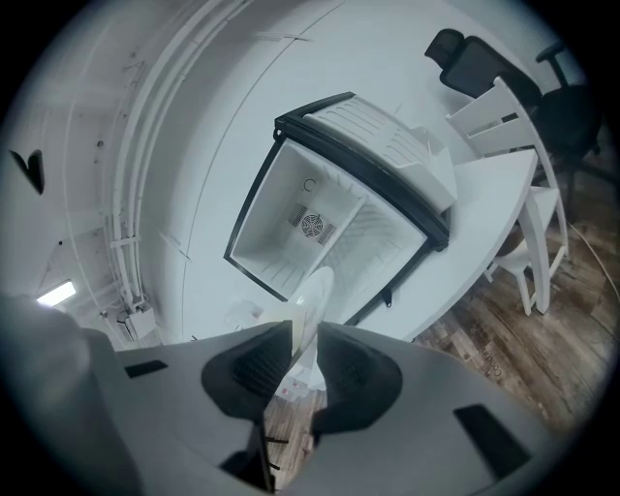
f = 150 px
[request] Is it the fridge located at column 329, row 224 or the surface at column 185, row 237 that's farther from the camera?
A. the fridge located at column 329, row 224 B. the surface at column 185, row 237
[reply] B
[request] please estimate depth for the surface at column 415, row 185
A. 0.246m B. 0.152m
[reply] A
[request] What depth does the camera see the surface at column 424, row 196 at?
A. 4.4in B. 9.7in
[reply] B
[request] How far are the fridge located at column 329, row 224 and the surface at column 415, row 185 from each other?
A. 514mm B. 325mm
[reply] B
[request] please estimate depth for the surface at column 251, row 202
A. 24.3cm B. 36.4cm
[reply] B
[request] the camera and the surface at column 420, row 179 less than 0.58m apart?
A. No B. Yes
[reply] B
